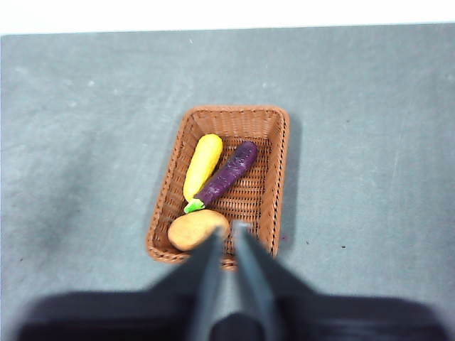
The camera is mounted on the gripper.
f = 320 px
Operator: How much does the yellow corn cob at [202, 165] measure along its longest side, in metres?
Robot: around 0.129 metres
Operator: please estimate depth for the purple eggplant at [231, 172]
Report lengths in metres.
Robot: 0.521 metres.
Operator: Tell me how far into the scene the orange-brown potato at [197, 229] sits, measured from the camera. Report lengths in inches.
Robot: It's about 18.1 inches away.
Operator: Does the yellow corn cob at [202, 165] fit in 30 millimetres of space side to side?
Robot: No.
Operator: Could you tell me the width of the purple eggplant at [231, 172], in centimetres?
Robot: Around 3.2 centimetres across.
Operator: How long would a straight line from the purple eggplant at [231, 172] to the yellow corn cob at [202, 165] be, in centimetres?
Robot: Approximately 5.0 centimetres.
